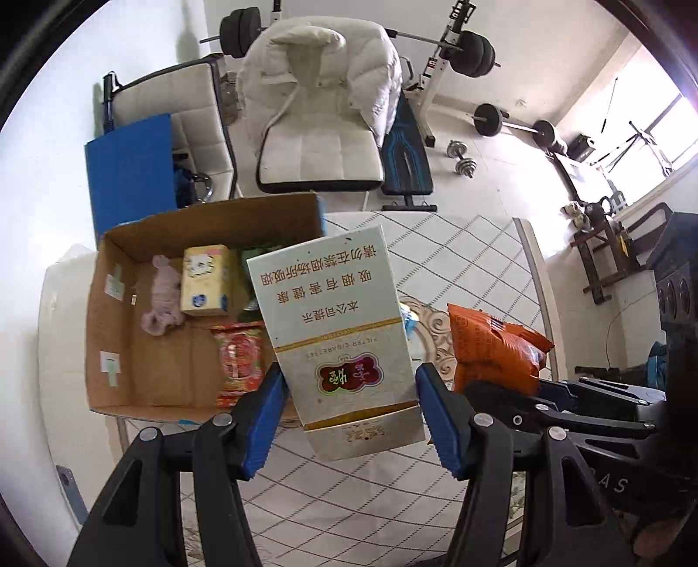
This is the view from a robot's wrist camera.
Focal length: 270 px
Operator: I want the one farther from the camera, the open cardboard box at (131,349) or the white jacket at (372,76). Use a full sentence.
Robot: Ranking the open cardboard box at (131,349) and the white jacket at (372,76) by depth, the farther comes out as the white jacket.
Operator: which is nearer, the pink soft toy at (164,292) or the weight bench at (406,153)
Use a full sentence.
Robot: Weighing the pink soft toy at (164,292) against the weight bench at (406,153) for camera distance, the nearer is the pink soft toy.
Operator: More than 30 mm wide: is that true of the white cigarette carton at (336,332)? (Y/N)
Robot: Y
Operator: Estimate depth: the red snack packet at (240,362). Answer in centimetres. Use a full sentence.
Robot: The estimated depth of the red snack packet at (240,362) from the camera is 32.8 cm.
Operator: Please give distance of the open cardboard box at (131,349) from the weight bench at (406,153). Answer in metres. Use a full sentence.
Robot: The real-world distance between the open cardboard box at (131,349) and the weight bench at (406,153) is approximately 1.426 m.
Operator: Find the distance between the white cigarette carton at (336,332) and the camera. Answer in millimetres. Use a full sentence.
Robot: From where the picture was taken, the white cigarette carton at (336,332) is about 104 mm away.
